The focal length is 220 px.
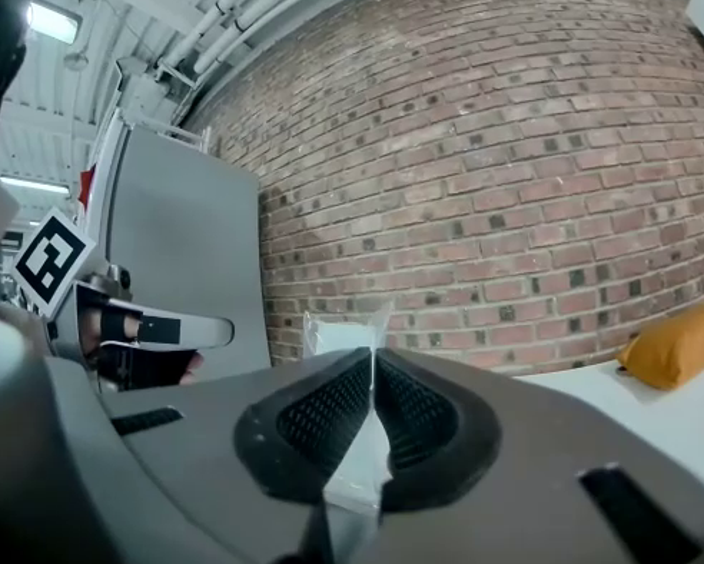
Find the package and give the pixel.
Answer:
[335,337]

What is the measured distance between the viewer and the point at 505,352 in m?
0.477

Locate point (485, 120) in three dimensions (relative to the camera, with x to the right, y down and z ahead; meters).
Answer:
(0.368, -0.436, 0.427)

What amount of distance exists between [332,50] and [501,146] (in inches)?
34.53

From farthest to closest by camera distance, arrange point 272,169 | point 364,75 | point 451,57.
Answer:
point 272,169
point 364,75
point 451,57

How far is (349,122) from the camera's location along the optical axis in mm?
634

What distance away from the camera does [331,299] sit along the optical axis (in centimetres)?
72.5

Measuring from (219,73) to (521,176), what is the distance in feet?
7.206

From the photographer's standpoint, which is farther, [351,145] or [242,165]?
[242,165]

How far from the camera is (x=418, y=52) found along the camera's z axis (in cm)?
47.7

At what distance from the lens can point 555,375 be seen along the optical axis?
395 millimetres

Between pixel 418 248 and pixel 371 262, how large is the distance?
14.8cm

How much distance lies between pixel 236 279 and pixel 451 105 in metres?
0.885

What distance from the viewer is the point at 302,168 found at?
750 millimetres

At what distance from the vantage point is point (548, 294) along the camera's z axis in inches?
16.28

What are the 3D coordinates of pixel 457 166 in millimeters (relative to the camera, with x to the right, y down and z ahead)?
(284, -306, 488)

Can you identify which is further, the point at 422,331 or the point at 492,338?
the point at 422,331

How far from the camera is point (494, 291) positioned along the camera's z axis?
0.481 m
